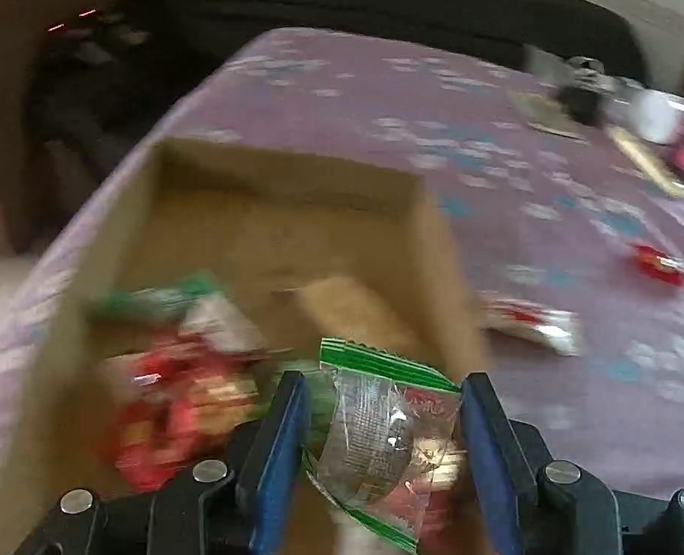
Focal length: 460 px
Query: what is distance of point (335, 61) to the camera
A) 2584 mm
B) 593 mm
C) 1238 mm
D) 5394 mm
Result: B
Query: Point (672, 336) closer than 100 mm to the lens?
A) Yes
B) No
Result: B
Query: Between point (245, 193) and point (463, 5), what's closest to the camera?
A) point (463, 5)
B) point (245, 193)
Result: B
